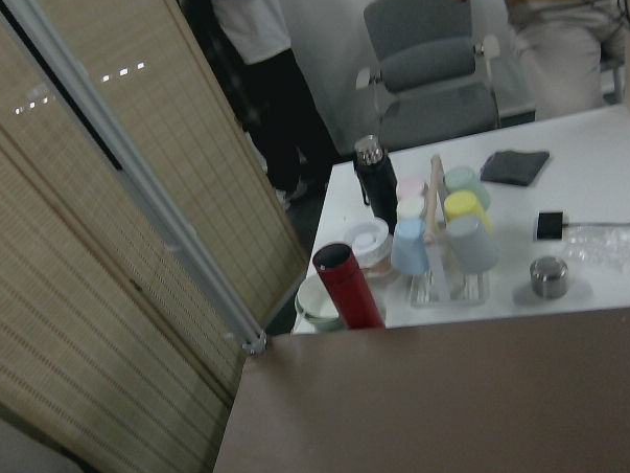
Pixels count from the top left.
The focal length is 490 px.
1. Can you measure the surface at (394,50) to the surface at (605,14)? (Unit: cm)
97.6 cm.
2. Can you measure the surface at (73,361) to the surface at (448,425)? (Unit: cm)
83.2 cm.
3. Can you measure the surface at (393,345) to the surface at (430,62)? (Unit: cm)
170.1 cm.
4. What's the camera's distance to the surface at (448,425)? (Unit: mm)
588 mm.
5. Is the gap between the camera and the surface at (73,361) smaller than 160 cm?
Yes.
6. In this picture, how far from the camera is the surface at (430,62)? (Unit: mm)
2093 mm.
